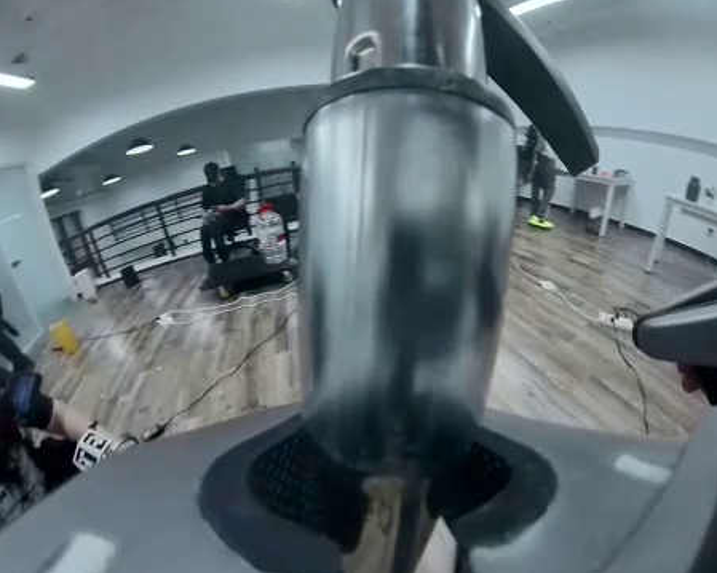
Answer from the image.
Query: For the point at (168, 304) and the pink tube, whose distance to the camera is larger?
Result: No pink tube in view, so I can't say.
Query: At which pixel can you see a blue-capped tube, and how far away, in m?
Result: This image doesn't seem to have a blue-capped tube in it.
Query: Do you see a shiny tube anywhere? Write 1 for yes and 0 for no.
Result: 1
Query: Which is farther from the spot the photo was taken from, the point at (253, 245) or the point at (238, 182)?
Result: The point at (253, 245) is further away.
